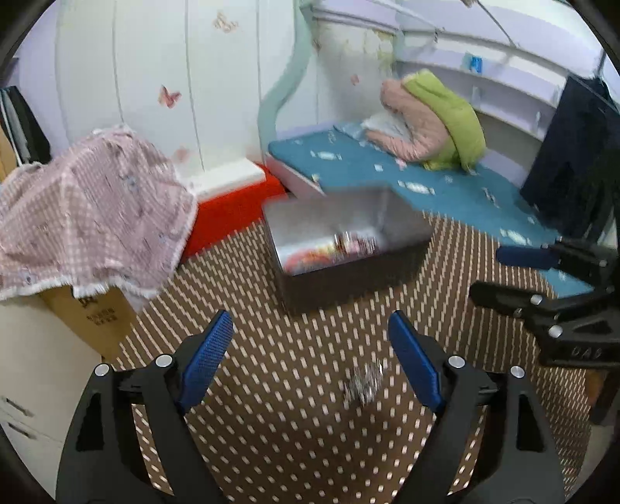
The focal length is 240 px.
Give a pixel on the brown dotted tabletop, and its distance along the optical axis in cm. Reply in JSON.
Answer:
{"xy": [295, 426], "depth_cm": 13.9}

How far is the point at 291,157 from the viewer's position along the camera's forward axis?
1191 millimetres

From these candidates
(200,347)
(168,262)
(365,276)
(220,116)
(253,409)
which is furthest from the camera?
(220,116)

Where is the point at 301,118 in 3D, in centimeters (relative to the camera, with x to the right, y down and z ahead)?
(-5.7, -84.9, 138.0)

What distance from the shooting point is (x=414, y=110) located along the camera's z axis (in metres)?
1.025

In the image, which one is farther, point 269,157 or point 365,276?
point 269,157

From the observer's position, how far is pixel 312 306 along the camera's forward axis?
0.670ft

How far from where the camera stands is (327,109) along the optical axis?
4.677 ft

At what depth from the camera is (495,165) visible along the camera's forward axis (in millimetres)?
1161

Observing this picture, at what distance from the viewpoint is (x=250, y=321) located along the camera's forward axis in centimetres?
20.9

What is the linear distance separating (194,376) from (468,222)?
97.6 centimetres

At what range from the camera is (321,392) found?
159mm

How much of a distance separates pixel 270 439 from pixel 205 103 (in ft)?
4.581

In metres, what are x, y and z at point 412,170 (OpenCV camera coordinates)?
(0.522, -0.404, 1.092)

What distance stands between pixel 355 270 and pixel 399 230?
3.82 inches

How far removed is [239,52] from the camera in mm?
919

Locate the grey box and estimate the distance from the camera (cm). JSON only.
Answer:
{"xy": [340, 229], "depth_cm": 27.9}

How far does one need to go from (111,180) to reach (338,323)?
0.858 m

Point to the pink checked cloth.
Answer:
(86, 217)

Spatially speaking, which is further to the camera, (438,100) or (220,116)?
(220,116)
